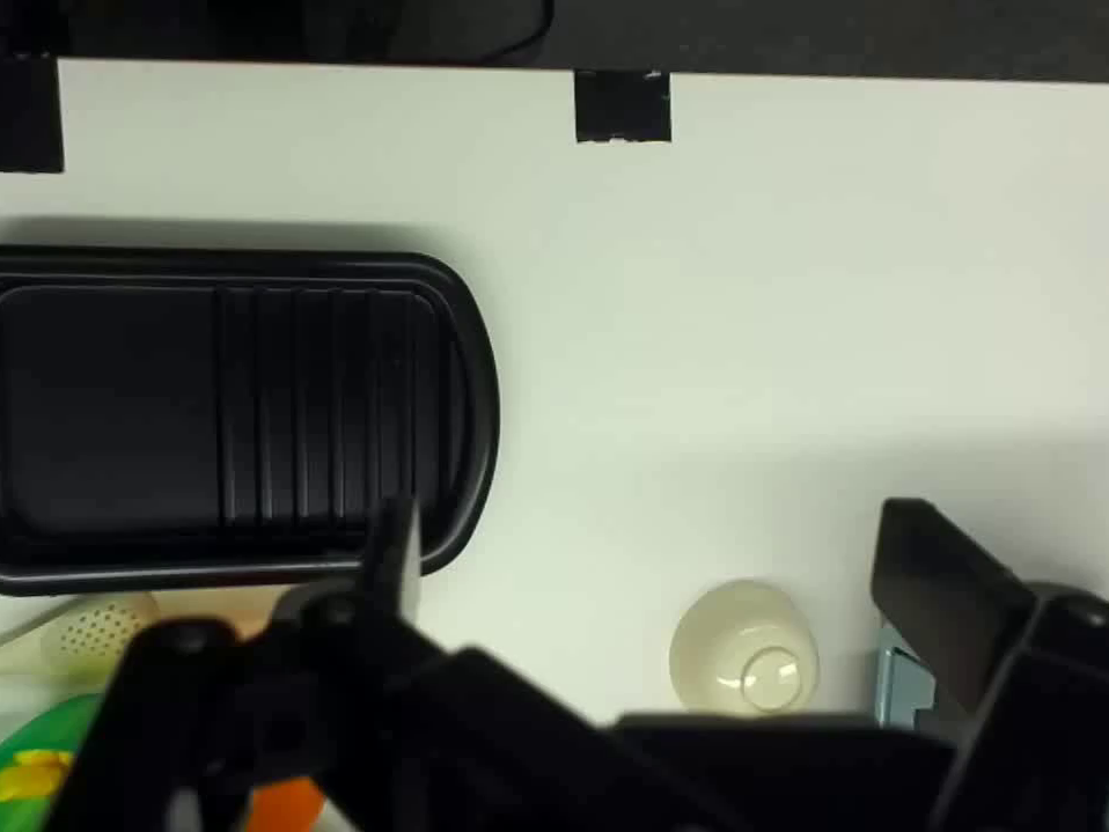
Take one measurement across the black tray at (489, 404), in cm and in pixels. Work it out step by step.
Physical size ≈ 15.5 cm
Opposite edges: (200, 250), (200, 587)
Size in pixels = 587 - 250 = 337 px
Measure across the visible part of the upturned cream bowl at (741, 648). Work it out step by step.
Physical size ≈ 7.7 cm
Opposite edges: (668, 653), (815, 642)
Size in pixels = √((815 - 668)² + (653 - 642)²) = 147 px
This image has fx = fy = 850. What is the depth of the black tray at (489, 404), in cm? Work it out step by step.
Distance = focal length · physical size / size in pixels = 850 · 15.5 / 337 = 39.1 cm
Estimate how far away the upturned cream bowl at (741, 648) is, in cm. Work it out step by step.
Distance = focal length · physical size / size in pixels = 850 · 7.7 / 147 = 44.5 cm
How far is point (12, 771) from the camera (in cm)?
36.6
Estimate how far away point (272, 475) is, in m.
0.411
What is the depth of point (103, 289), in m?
0.388
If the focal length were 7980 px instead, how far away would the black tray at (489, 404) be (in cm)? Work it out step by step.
Distance = focal length · physical size / size in pixels = 7980 · 15.5 / 337 = 367.0 cm
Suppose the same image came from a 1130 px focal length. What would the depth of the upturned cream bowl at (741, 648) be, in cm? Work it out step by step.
Distance = focal length · physical size / size in pixels = 1130 · 7.7 / 147 = 59.2 cm
